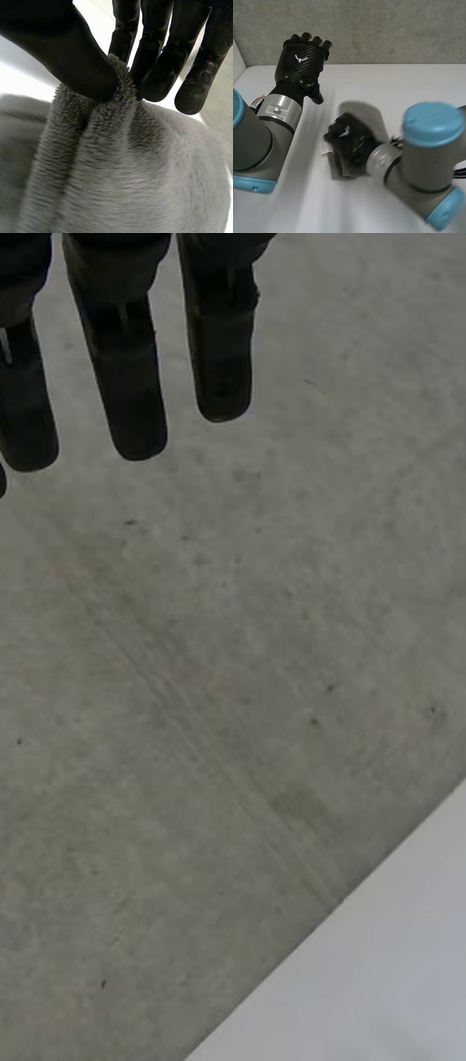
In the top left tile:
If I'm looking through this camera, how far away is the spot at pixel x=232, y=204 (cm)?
About 47.9 cm
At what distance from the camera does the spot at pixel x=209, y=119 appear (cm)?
About 71.1 cm
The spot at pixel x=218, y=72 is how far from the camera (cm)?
About 73.7 cm
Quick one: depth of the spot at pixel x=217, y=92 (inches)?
About 28.3 in
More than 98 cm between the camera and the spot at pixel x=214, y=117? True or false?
False
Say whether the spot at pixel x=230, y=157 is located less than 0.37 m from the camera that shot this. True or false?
False
